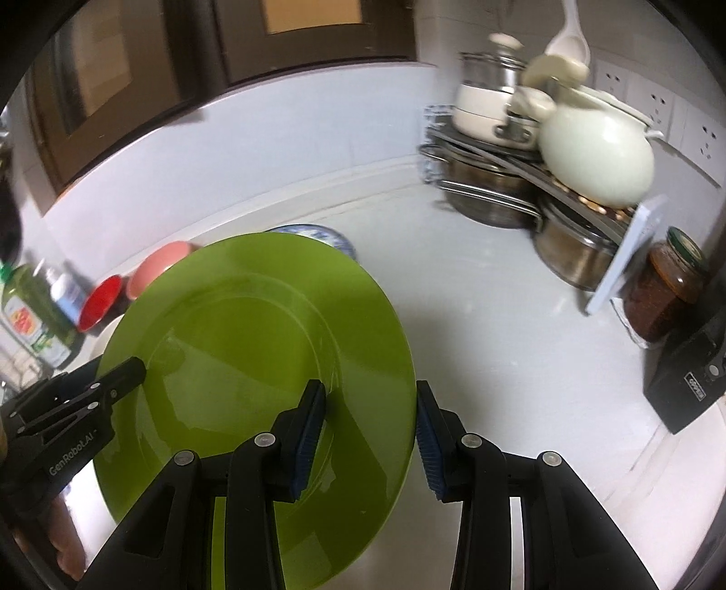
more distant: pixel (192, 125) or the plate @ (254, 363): Pixel (192, 125)
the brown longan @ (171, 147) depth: Not in the image
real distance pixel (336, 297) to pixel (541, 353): 21.7 centimeters
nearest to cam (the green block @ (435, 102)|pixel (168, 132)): Green block not visible
